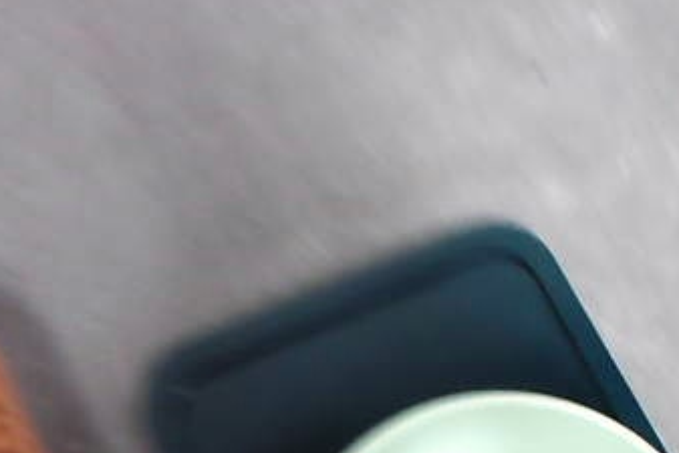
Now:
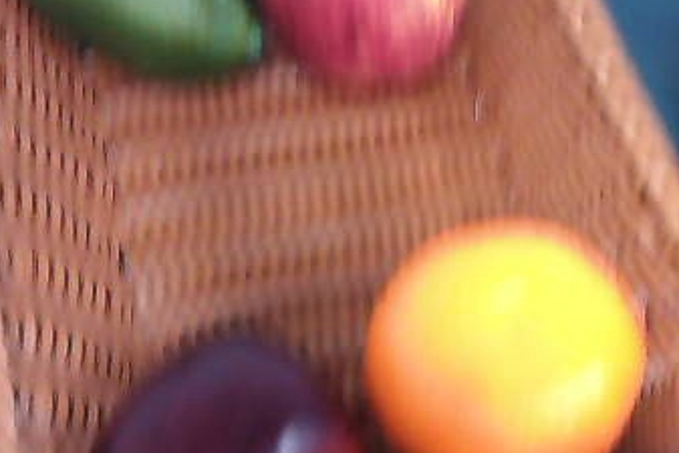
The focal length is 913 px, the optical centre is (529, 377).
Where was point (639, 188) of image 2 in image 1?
out of view
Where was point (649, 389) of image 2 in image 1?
out of view
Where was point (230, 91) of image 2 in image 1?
out of view
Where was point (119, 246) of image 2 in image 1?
out of view
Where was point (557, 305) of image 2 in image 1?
out of view
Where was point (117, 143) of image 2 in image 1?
out of view
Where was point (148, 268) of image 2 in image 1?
out of view
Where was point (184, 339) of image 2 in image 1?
out of view
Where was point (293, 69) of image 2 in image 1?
out of view
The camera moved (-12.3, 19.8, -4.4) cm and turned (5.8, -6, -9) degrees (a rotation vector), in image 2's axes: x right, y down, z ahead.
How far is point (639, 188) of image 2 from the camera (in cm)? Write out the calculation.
In image 1: out of view, so can't triangulate
Depth ≈ 27.1 cm
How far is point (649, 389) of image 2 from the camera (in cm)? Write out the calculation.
In image 1: out of view, so can't triangulate
Depth ≈ 26.8 cm
